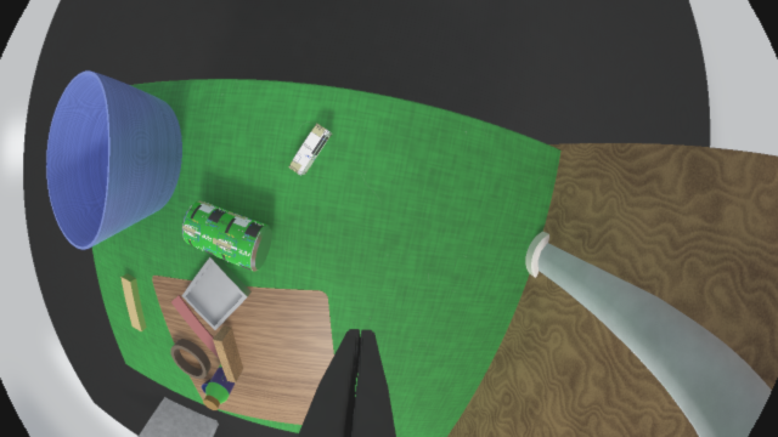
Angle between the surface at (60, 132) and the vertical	4 degrees
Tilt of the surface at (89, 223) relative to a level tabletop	85 degrees
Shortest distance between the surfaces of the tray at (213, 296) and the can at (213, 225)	22 millimetres
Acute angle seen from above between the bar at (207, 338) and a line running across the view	58 degrees
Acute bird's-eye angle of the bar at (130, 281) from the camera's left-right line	77 degrees
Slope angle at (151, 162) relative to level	84 degrees
